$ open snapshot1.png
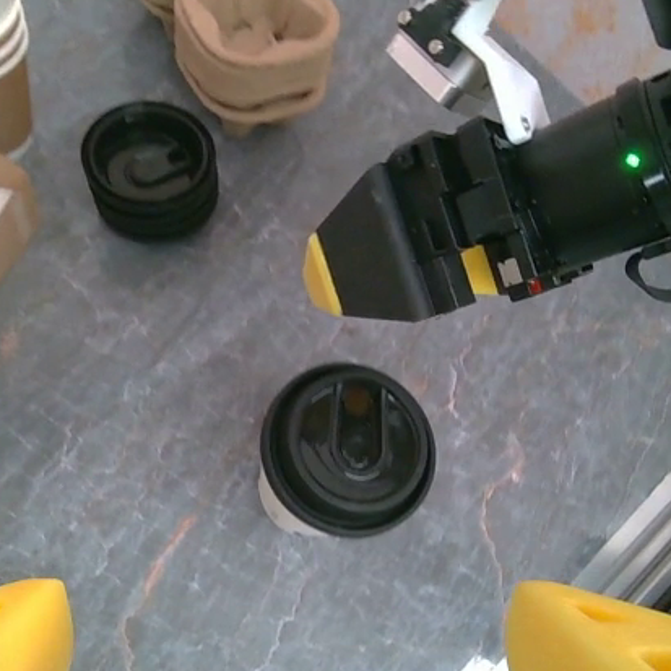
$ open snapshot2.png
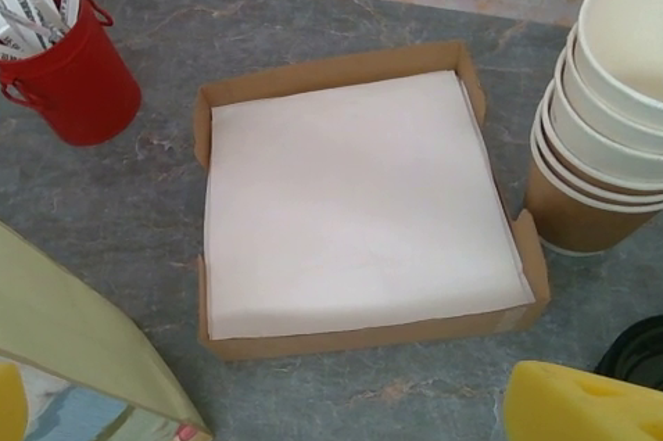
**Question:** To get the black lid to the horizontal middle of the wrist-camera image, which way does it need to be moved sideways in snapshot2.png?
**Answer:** left

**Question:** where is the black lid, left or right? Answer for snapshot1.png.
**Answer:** left

